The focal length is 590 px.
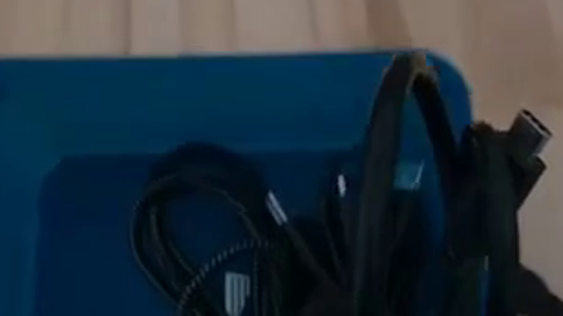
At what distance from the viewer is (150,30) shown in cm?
30.0

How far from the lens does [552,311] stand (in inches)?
9.36

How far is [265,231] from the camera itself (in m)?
0.25

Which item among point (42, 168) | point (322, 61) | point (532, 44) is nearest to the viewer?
point (322, 61)

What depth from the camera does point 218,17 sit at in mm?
303

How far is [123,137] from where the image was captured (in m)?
0.27

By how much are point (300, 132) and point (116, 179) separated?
0.282 feet

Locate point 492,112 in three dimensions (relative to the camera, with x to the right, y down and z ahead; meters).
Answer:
(0.100, -0.021, 0.282)

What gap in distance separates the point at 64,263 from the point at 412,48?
19.1cm

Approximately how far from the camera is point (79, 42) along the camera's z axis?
0.975 feet

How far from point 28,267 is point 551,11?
27.8 centimetres

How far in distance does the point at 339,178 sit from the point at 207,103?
0.07 metres

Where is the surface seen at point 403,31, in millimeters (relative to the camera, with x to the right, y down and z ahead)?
(60, -62, 299)

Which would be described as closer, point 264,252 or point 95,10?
point 264,252

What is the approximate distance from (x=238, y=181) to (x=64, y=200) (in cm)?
7.8

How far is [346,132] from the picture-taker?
265mm

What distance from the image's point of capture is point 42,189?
0.876 ft

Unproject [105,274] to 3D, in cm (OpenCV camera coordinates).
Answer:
(-7.6, 5.1, 25.3)

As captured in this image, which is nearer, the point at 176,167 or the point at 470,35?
the point at 176,167

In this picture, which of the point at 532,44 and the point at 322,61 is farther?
the point at 532,44

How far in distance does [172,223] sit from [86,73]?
72 mm

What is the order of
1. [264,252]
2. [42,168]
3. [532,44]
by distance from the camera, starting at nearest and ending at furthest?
[264,252] < [42,168] < [532,44]

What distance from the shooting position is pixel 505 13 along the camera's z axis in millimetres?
304
